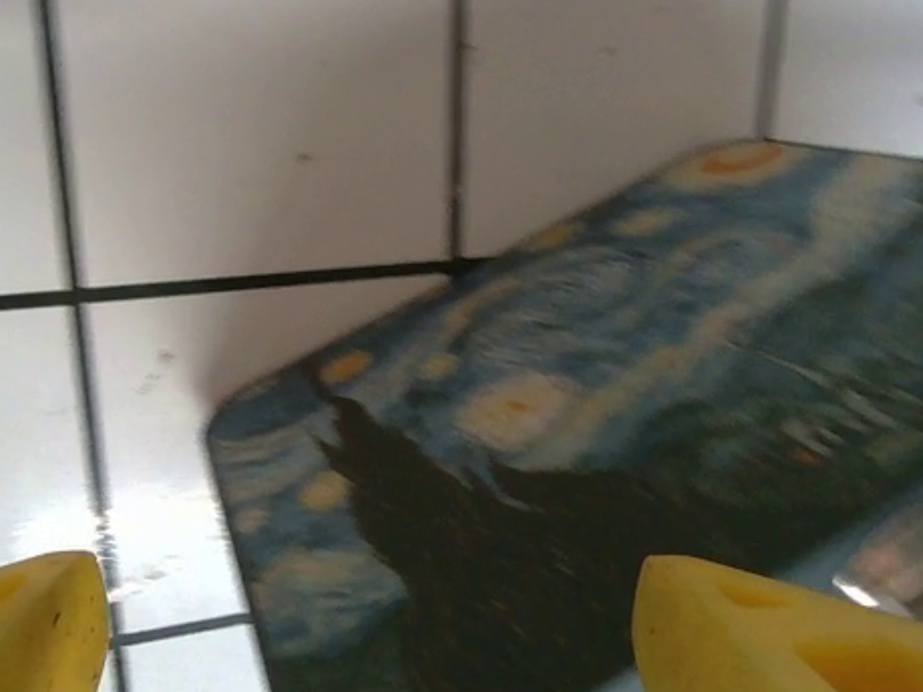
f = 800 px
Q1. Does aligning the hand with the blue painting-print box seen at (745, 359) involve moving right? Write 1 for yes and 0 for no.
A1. 1

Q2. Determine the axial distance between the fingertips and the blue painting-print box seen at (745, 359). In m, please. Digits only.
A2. 0.058

